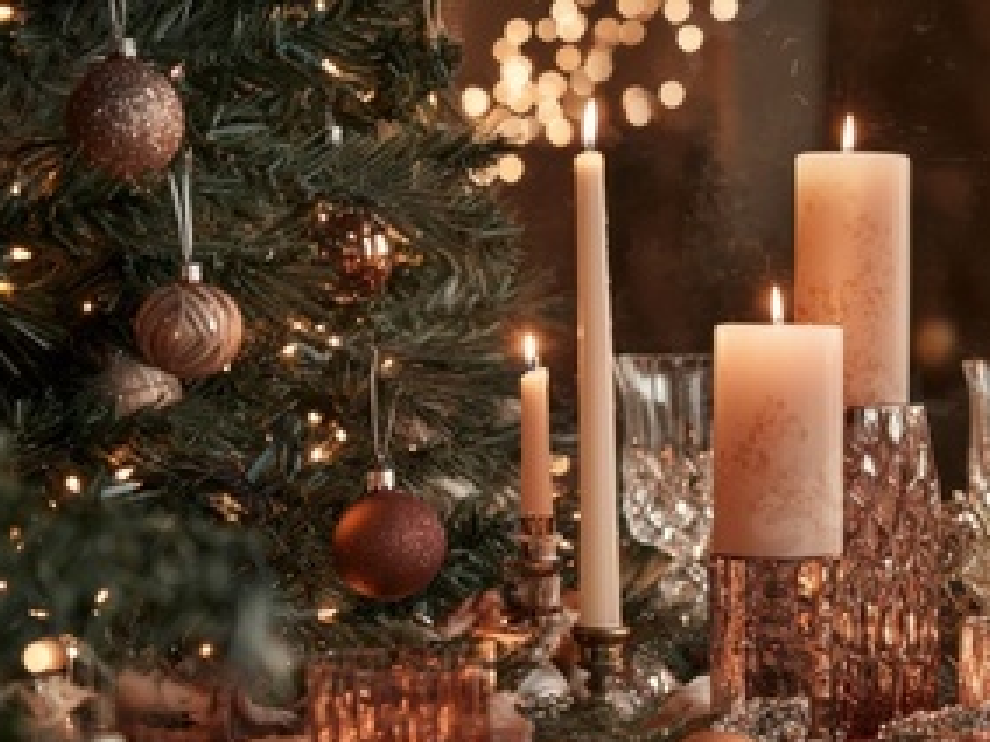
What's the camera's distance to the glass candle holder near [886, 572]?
1.74m
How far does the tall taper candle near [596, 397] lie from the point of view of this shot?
1.64m
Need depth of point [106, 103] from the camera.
1.62m
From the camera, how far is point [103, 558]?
1.47m
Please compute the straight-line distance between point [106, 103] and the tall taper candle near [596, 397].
0.26m
